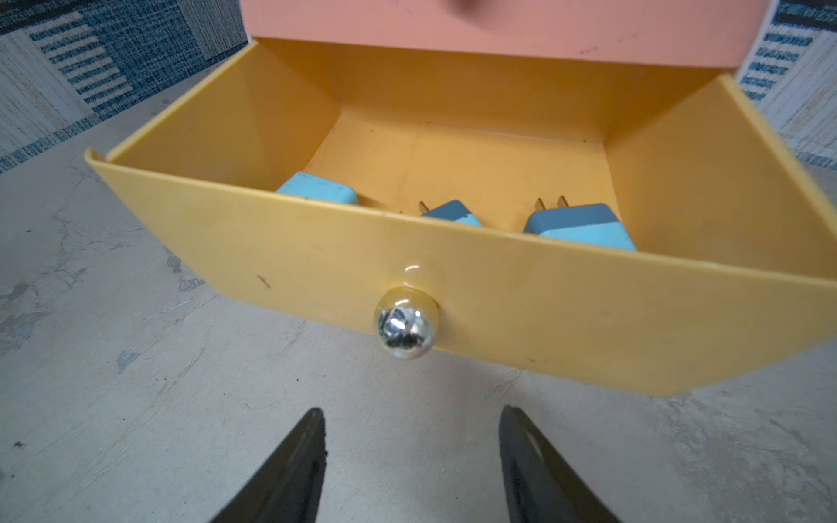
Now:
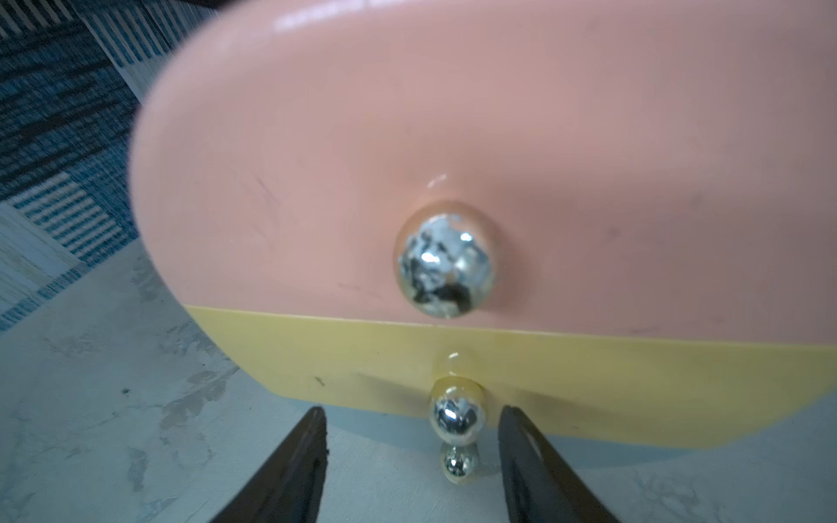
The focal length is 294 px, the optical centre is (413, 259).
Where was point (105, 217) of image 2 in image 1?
[116, 72]
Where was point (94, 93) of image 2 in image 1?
out of view
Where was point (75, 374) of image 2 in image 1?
[106, 194]
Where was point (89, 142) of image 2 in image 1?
out of view
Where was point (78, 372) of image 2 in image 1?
[109, 194]
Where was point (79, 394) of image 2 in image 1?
[113, 209]
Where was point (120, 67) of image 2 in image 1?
out of view
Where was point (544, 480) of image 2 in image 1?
on the gripper
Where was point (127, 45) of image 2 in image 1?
out of view
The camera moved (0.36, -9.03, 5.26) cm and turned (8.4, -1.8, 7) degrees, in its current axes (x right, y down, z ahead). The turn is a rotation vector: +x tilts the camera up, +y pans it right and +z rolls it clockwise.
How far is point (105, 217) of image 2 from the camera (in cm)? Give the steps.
In image 1: (116, 72)
Lens distortion: small, but non-square pixels can throw off triangulation
Depth by eye ≈ 48.3 cm
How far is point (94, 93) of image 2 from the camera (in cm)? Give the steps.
In image 1: out of view, so can't triangulate
Depth by eye ≈ 44.2 cm
